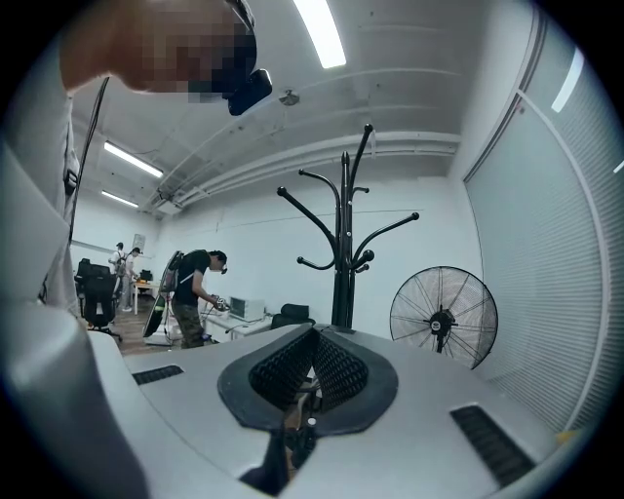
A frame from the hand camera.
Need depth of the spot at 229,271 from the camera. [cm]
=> That's 217cm.
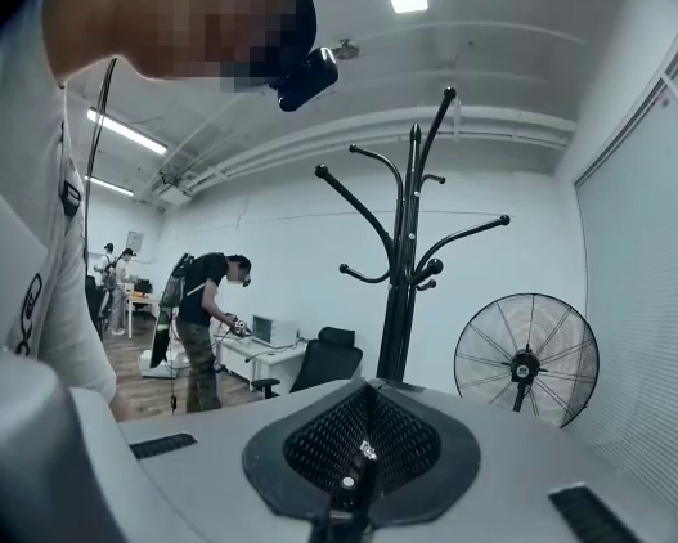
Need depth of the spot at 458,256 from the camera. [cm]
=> That's 141cm.
